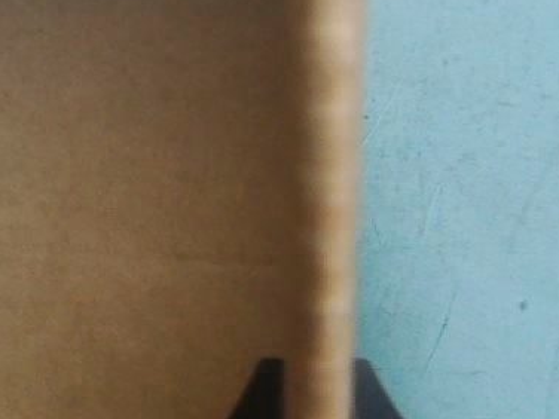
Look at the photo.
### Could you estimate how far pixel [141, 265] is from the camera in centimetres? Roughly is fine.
16

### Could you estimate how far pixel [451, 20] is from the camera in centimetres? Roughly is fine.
37

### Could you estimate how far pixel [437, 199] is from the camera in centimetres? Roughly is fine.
35

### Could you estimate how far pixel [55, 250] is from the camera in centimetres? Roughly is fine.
16

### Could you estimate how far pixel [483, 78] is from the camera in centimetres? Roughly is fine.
36

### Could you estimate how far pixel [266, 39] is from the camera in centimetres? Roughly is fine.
14

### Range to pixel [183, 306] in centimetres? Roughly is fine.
16

